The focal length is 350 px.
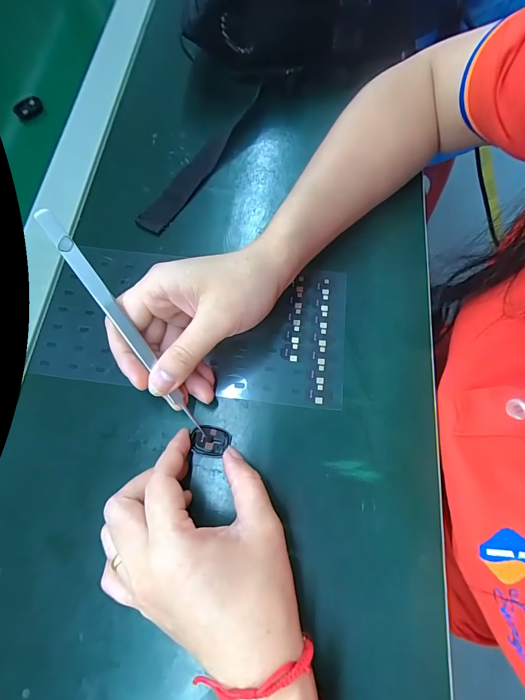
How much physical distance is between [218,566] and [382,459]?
0.127 meters

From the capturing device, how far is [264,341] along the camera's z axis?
0.870 ft

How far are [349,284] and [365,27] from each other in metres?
0.276

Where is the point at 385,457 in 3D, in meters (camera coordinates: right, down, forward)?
(0.083, 0.073, 0.236)

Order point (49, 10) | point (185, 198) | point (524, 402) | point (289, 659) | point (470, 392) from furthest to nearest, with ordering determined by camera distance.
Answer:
point (49, 10), point (185, 198), point (470, 392), point (524, 402), point (289, 659)

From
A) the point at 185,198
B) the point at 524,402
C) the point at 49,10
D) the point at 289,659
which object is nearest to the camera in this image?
the point at 289,659

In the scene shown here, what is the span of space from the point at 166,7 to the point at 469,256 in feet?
1.144

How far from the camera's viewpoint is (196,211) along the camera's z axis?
0.307 meters

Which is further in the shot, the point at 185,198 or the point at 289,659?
the point at 185,198

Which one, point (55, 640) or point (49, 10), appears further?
point (49, 10)

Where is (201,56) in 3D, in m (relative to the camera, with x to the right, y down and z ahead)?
(-0.058, -0.282, 0.335)

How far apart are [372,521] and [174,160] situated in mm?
344

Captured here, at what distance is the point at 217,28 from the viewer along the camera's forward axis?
12.84 inches

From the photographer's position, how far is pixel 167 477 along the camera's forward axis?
0.196 metres

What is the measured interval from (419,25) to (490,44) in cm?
19.6

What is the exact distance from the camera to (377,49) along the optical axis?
14.19 inches

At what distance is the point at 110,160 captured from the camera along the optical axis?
0.318m

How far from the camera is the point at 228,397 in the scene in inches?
9.89

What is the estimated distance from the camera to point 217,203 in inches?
12.30

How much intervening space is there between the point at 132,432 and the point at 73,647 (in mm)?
125

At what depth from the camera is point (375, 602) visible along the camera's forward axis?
0.716ft

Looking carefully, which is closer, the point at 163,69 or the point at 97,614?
the point at 97,614

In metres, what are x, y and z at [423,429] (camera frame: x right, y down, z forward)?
(0.111, 0.055, 0.240)
